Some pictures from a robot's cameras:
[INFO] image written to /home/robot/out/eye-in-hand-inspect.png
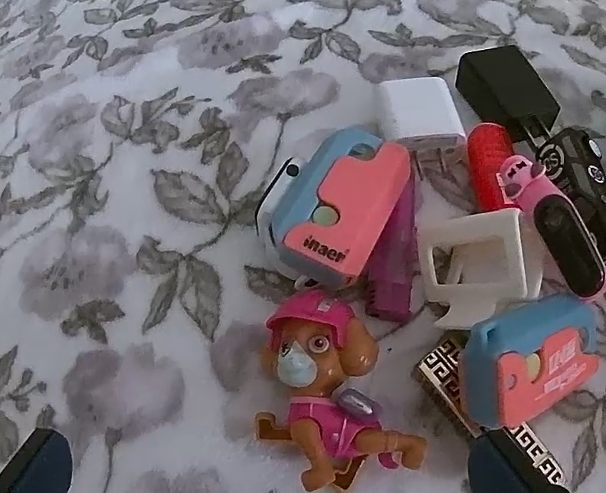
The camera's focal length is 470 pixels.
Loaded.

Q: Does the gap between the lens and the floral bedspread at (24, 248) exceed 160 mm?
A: Yes.
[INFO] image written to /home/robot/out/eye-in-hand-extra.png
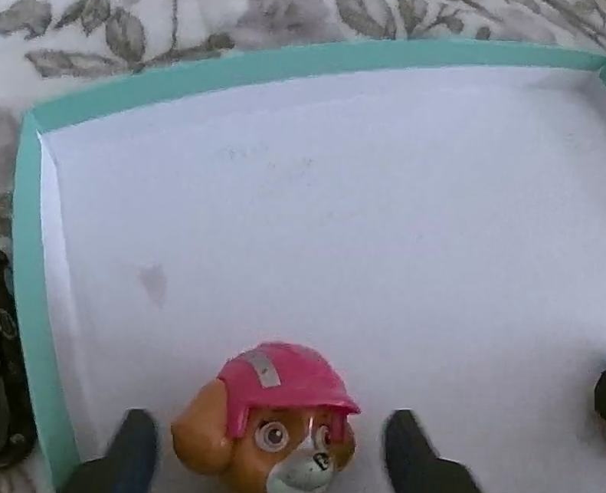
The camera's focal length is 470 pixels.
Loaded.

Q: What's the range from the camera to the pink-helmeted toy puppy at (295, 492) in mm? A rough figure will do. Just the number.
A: 92
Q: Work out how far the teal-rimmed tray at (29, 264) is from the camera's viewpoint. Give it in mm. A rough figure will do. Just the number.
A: 113
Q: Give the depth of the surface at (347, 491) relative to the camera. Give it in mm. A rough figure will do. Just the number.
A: 122
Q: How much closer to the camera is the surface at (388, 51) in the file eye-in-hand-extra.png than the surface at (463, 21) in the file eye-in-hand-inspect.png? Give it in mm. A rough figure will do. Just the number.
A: 124
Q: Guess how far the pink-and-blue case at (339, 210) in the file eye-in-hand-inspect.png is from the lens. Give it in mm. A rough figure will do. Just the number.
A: 188
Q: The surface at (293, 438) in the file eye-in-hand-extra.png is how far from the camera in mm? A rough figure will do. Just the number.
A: 97
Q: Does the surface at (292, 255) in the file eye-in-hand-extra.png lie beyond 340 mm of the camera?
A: No.
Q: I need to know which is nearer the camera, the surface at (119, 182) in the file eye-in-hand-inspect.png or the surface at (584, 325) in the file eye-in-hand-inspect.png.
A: surface at (584, 325) in the file eye-in-hand-inspect.png
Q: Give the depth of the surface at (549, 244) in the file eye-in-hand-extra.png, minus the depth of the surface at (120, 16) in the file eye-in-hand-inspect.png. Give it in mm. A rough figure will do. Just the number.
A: -191
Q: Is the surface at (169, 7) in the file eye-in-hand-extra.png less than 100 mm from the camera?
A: No.
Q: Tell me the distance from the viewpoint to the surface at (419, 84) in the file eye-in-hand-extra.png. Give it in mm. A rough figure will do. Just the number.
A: 192
